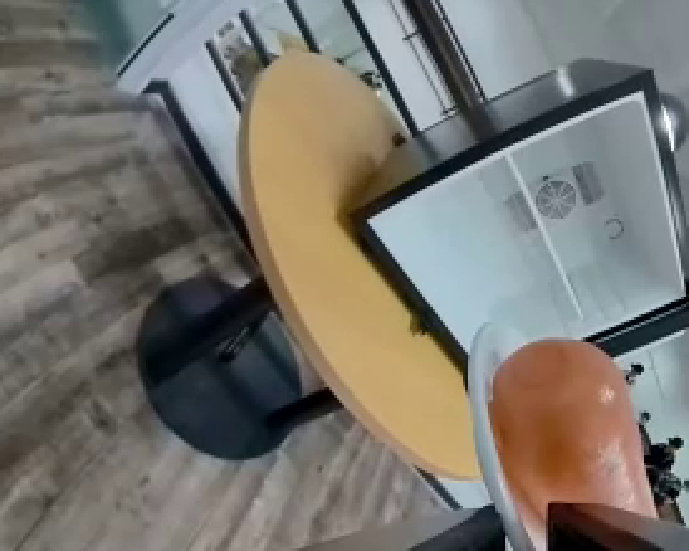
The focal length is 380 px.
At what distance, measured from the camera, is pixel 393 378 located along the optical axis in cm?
53.1

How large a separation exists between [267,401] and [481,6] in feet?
14.824

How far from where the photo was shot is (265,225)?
1.535 feet

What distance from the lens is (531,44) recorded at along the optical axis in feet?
11.848

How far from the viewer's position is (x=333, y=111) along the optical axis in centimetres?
74.7

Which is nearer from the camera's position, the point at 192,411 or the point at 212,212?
the point at 192,411

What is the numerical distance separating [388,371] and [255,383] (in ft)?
2.762

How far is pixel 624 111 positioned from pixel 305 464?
4.283 feet

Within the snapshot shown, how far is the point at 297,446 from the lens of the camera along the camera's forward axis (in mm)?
1262

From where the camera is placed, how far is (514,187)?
680 millimetres

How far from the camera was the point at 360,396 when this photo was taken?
0.458m

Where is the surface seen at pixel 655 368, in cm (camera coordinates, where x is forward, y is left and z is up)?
(405.9, -432.5, -132.8)

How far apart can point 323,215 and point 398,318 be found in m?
0.197

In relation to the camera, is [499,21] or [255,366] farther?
[499,21]

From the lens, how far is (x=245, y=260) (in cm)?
149.8

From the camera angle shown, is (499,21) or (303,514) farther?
(499,21)

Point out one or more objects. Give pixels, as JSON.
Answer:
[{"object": "sausage", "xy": [562, 423]}]

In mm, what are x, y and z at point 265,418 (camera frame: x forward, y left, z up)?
(1229, 268, -437)
